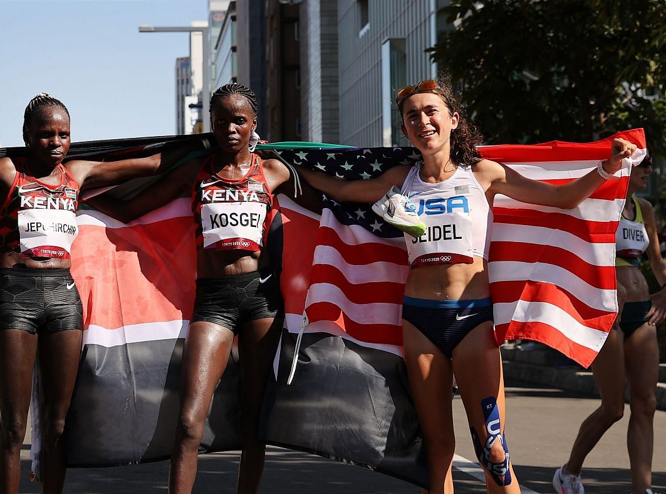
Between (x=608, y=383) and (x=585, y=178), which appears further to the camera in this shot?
(x=608, y=383)

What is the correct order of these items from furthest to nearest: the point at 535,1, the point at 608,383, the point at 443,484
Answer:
the point at 535,1
the point at 608,383
the point at 443,484

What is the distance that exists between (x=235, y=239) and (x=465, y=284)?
1.00 metres

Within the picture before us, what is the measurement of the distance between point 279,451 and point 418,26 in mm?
40075

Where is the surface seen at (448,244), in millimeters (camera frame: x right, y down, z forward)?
(490, -13, 6047)

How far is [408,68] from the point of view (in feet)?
179

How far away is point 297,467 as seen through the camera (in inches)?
402

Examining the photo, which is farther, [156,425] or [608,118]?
[608,118]

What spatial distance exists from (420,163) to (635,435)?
98.0 inches

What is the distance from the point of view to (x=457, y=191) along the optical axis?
6.13 m

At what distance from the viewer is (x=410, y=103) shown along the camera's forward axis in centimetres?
621

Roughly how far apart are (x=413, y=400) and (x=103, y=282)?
5.08 ft

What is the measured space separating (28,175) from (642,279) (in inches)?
143

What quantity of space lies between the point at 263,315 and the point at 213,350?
0.90 feet

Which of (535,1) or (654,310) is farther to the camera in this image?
(535,1)

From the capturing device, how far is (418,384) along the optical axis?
604 centimetres

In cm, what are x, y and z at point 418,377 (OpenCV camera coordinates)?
(36, 55, 603)

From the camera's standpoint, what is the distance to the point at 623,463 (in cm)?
1058

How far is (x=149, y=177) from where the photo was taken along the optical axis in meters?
6.65

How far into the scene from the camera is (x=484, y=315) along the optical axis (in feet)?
19.7

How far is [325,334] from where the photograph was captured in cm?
647

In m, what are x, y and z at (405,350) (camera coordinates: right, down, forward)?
(0.30, 0.44, 6.08)

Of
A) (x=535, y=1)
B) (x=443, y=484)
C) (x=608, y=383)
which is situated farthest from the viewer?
(x=535, y=1)
